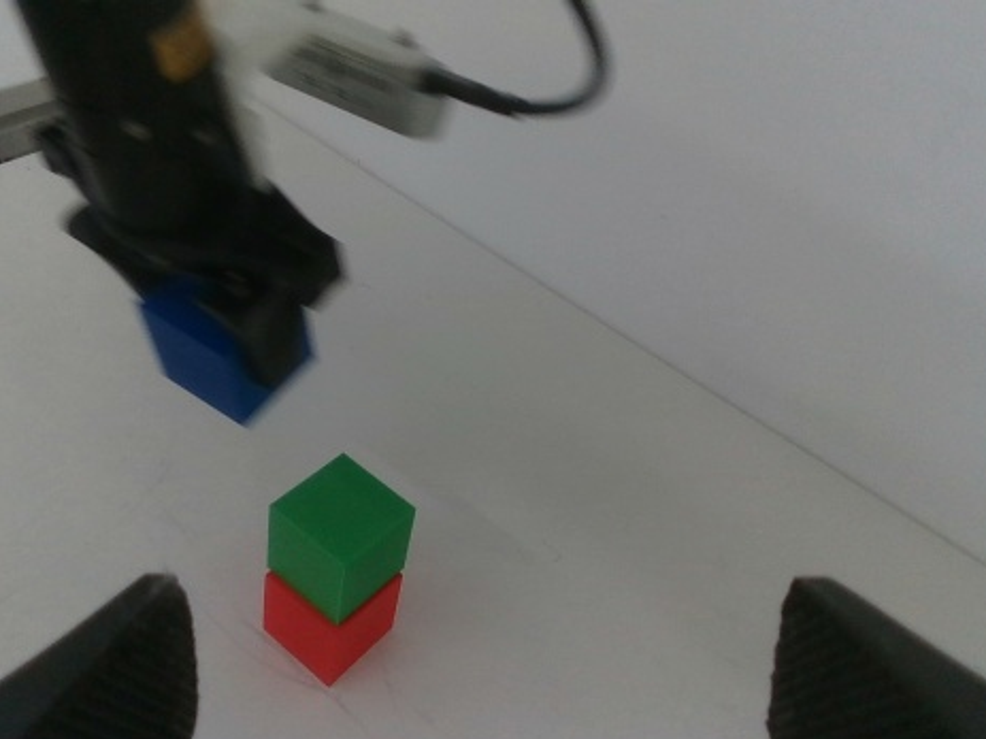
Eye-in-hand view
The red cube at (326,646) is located 37.7 centimetres from the end effector's fingertips.
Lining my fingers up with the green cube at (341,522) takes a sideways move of 5.1 centimetres to the left.
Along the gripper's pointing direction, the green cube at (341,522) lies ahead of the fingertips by 29.4 centimetres.
